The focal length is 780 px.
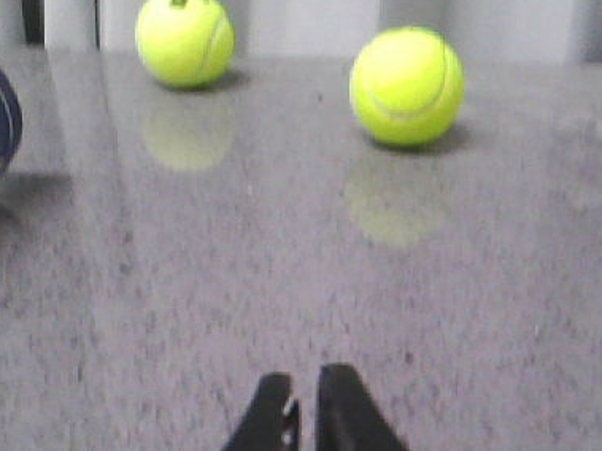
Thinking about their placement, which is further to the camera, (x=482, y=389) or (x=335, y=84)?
(x=335, y=84)

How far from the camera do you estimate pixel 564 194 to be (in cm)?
41.3

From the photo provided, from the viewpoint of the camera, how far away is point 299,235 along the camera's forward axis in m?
0.359

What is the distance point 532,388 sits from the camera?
26.4 cm

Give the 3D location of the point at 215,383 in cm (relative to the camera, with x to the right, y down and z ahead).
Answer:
(-2.8, 5.2, 26.1)

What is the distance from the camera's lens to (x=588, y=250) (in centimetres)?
35.5

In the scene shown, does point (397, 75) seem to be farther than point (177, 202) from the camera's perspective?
Yes

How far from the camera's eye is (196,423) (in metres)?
0.243

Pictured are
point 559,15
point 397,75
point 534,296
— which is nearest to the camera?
point 534,296

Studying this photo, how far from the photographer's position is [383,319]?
11.75 inches

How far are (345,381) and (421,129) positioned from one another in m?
0.352

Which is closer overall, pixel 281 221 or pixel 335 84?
pixel 281 221

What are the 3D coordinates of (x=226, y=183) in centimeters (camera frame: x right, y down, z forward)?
(-3.9, -2.2, 41.1)

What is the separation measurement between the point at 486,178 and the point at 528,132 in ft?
0.294

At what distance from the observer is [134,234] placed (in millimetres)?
356

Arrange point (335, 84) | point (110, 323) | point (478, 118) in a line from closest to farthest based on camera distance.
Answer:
point (110, 323) < point (478, 118) < point (335, 84)

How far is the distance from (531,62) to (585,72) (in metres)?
0.045

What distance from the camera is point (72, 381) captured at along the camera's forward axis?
0.260 meters

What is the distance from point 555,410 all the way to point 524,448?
23 mm

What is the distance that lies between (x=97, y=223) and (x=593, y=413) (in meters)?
0.227

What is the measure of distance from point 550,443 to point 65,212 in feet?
0.795

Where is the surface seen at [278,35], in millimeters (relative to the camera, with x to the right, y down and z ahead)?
(-19, -161, 660)

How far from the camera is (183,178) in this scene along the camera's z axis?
416mm
